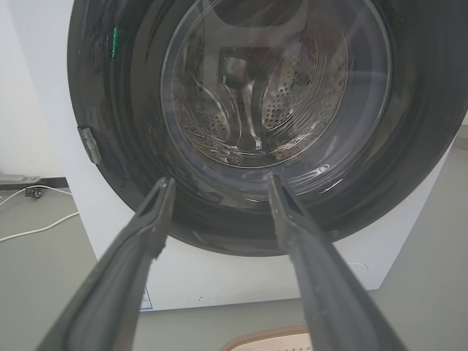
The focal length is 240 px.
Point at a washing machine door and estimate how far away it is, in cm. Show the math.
Location: (413, 122)
Edges: (77, 128), (458, 128)
Apparent size = 458 - 77 = 381 px
Real size ~ 49.2 cm
Distance = focal length * real size / apparent size = 240 * 49.2 / 381 = 31.0 cm
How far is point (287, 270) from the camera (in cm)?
49.5
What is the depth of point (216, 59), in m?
0.326
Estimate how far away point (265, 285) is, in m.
0.515
